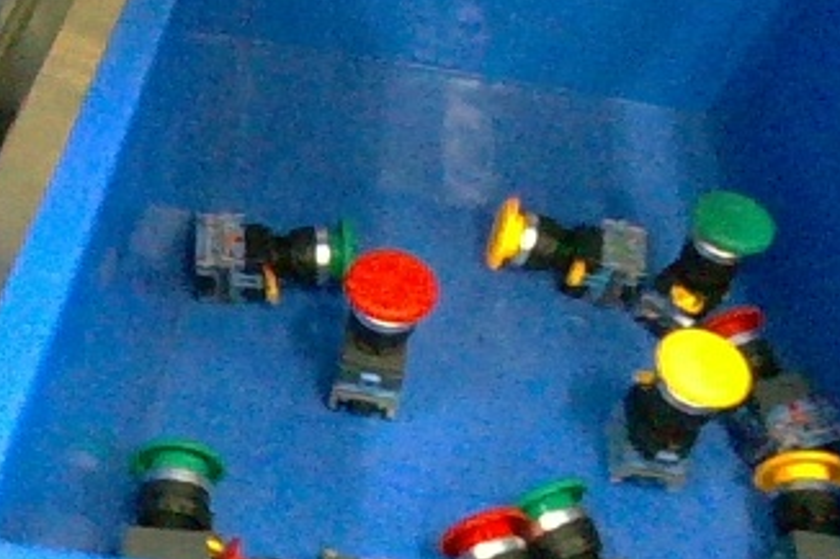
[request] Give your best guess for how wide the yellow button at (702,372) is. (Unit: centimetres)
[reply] 4.0
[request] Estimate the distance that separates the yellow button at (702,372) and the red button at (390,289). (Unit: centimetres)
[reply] 13.0
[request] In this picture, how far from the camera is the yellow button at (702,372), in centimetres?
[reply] 41.4
